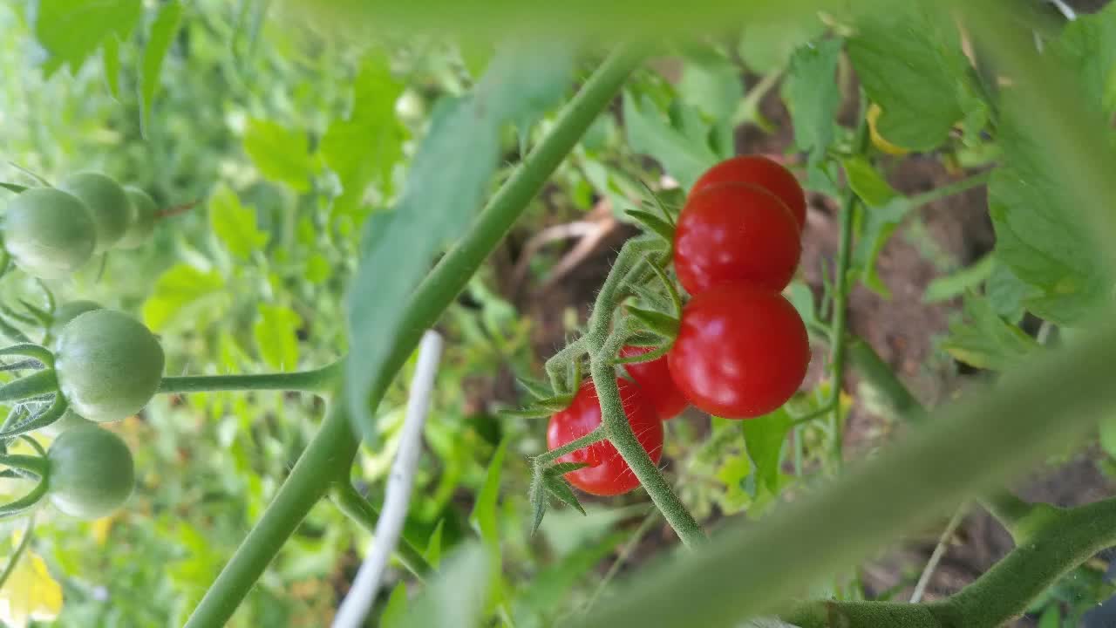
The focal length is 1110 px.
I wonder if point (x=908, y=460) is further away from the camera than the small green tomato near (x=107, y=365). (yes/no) no
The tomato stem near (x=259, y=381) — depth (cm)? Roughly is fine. 23 cm
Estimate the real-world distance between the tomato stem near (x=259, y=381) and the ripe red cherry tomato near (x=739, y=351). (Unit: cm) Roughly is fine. 10 cm
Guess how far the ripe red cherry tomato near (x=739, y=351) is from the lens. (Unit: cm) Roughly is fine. 20 cm
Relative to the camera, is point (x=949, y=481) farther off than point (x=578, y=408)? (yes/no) no
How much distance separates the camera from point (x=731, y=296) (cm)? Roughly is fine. 21 cm
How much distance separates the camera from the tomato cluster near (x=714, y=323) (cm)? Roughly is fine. 21 cm
